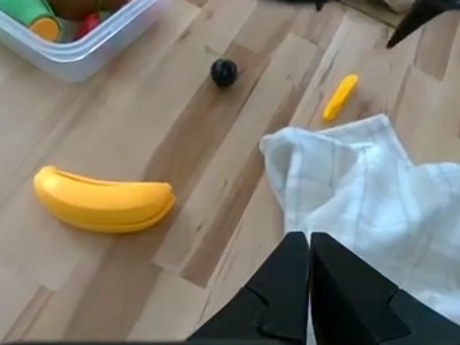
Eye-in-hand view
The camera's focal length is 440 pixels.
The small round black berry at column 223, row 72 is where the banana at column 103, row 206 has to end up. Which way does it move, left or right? Right.
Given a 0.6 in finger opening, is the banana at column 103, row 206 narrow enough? No.
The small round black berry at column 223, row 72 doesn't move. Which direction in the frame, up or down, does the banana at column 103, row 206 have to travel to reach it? Up.
